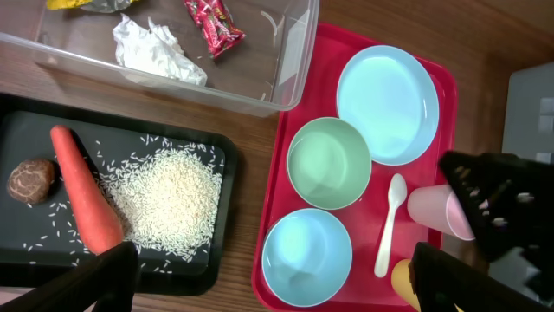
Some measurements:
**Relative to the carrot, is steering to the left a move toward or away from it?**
toward

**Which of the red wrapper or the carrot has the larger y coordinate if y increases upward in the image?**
the red wrapper

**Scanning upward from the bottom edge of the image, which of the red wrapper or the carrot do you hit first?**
the carrot

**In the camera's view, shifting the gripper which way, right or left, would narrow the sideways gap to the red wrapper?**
left

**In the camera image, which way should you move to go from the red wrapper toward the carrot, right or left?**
left

